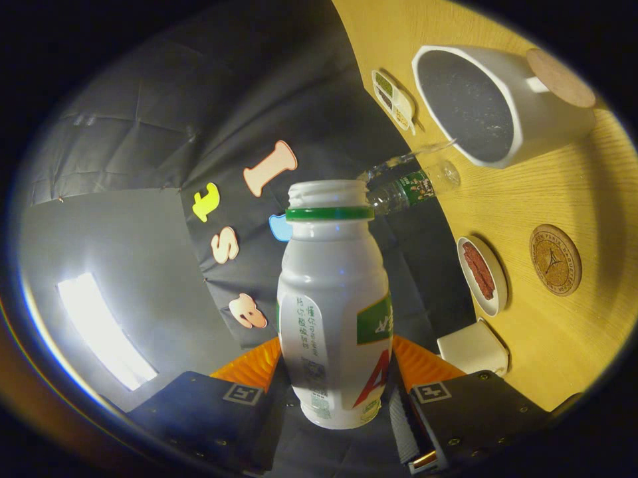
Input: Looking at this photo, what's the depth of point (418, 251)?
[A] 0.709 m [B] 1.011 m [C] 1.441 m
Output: A
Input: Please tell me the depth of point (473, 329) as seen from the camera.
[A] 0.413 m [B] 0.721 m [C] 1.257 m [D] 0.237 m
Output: A
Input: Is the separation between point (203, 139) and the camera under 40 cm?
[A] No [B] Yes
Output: A
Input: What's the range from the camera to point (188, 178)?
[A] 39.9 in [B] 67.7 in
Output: A
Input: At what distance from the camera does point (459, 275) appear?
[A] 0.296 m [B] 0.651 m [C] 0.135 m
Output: B
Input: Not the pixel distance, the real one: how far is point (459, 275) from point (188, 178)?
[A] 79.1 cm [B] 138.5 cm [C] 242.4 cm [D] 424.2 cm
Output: B
